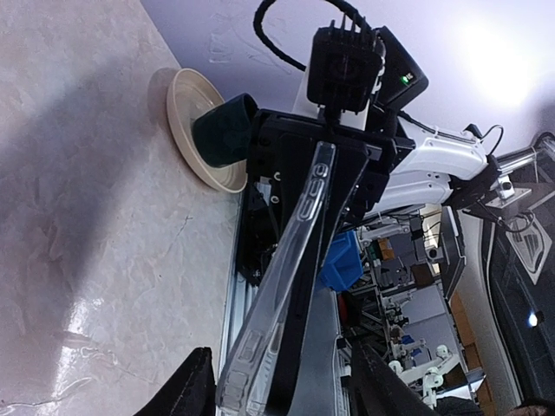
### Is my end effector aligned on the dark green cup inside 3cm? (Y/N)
N

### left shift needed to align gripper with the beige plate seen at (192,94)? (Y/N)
Y

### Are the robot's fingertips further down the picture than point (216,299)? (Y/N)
Y

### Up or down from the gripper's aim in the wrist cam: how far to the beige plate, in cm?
Up: 5.2cm

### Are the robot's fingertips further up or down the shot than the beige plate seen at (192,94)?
Down

